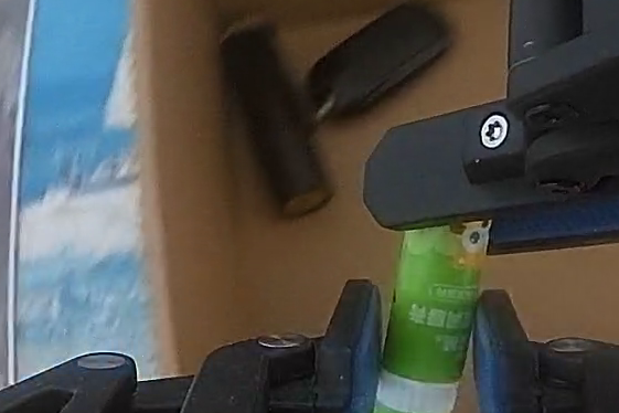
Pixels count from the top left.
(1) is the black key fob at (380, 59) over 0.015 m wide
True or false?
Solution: true
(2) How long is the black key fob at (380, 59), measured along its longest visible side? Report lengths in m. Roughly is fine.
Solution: 0.06
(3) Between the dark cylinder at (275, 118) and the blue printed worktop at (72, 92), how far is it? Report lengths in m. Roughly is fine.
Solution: 0.10
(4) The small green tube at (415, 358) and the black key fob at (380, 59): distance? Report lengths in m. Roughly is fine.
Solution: 0.20
